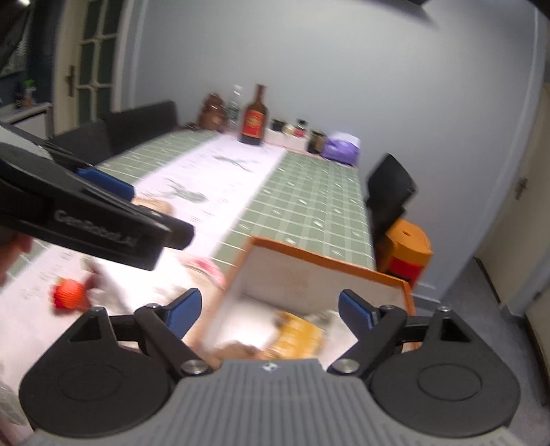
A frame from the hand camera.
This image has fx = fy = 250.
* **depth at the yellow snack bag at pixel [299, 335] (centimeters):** 27.0
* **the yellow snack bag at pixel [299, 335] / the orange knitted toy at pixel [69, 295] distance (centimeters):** 30.4
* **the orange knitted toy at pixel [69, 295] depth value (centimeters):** 25.9
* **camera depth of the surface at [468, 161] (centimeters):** 94.0
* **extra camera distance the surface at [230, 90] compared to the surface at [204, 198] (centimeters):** 45.7
